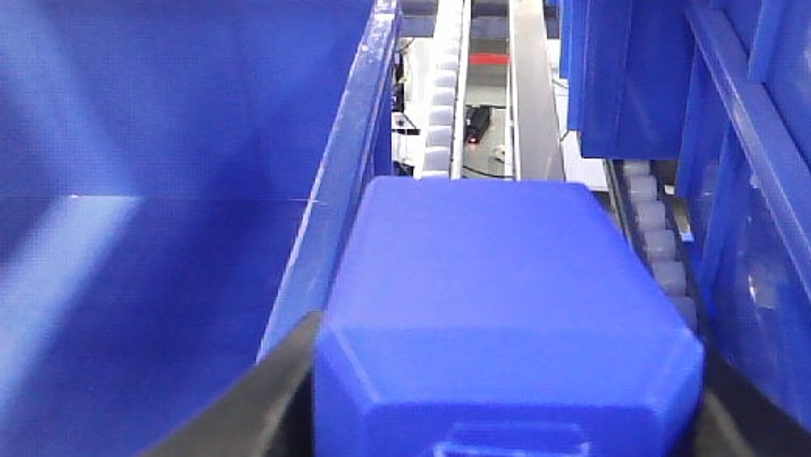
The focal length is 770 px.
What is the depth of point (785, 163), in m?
0.359
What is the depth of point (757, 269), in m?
0.421
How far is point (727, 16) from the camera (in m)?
0.497
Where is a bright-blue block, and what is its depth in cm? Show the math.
Location: (508, 370)
Opposite edges: (316, 377), (699, 377)
Apparent span = 699 − 316 = 383 px
Physical span ≈ 4.3 cm
Depth = focal length × physical span ÷ apparent span = 770 × 4.3 ÷ 383 = 8.6 cm
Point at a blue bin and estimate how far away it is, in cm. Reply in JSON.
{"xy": [194, 129], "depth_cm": 55.7}
